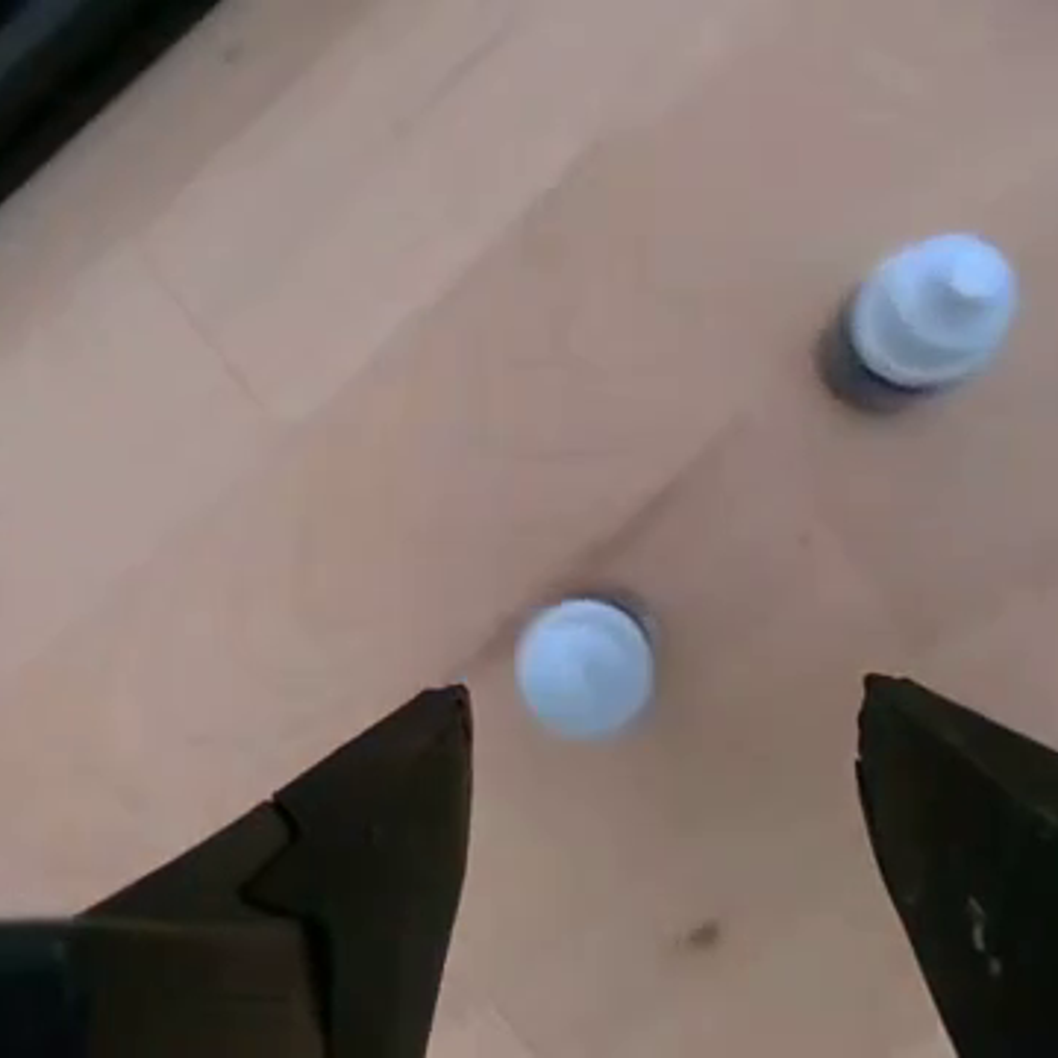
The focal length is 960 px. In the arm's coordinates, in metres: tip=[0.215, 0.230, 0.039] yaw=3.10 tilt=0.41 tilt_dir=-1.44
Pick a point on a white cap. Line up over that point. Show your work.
White cap: pixel (583, 650)
Where the gripper would land: (654, 676)
Error right in the image ≈ -0.009 m
Error up in the image ≈ 0.005 m
Image right, in the arm's axes = (cos(yaw), sin(yaw)) = (cos(3.10), sin(3.10)) = (-0.999, 0.042)
Image up, in the arm's axes = (-sin(yaw), cos(yaw)) = (-0.042, -0.999)
Move = error right * image right + error up * image up = -0.009 * (-0.999, 0.042) + 0.005 * (-0.042, -0.999) = (0.009, -0.005) m
New position = tip + move = (0.215, 0.230) + (0.009, -0.005) = (0.224, 0.225) m
Distance to move = sqrt(0.009^2 + (-0.005)^2) = 0.010 m
Already lined up (within 0.02 m)? 0.010 < 0.02, so yes
